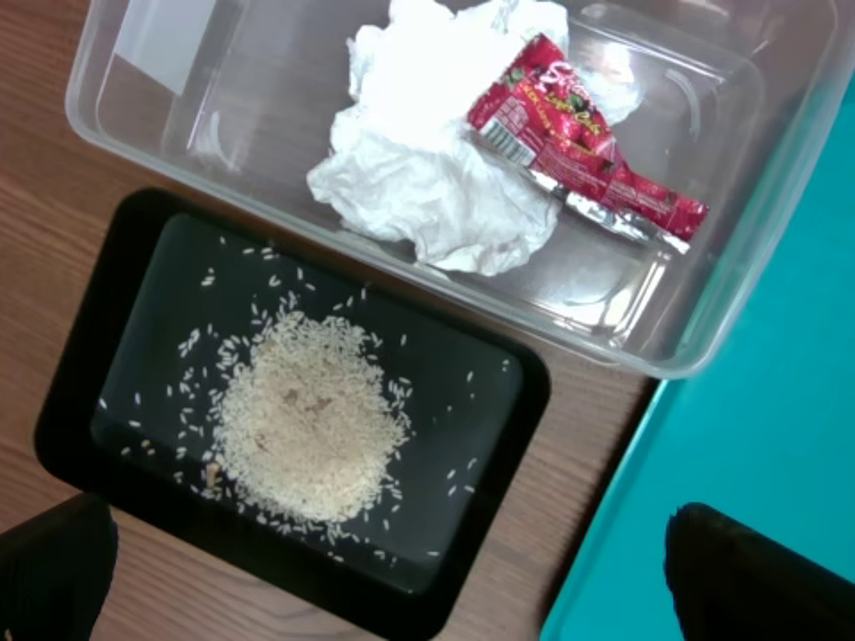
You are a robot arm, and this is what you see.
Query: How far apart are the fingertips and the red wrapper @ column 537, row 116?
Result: about 27.3 centimeters
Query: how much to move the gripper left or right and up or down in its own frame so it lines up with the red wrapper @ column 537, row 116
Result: 7.7 centimeters to the right, then 3.5 centimeters up
